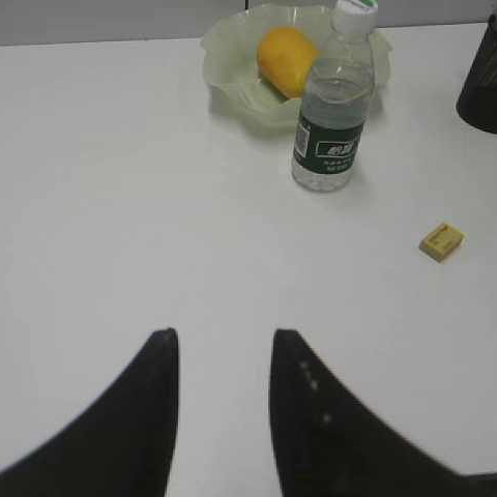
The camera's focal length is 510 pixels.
Left/right direction to push the bottle to the yellow eraser: right.
Considering only the image's vertical axis, the way the bottle lies from the yellow eraser is up.
